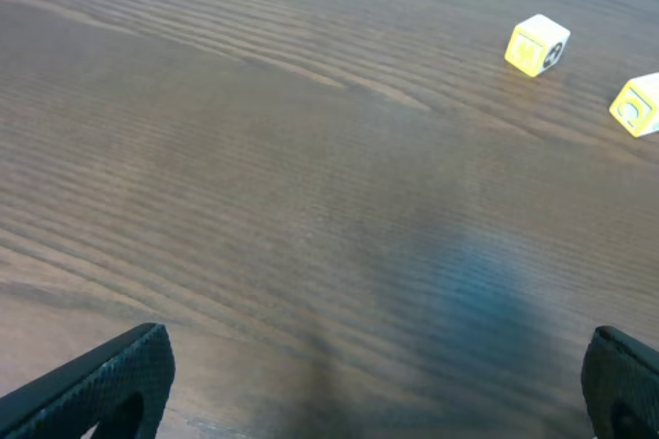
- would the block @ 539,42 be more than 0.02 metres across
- yes
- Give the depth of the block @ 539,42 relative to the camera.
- 0.322 metres
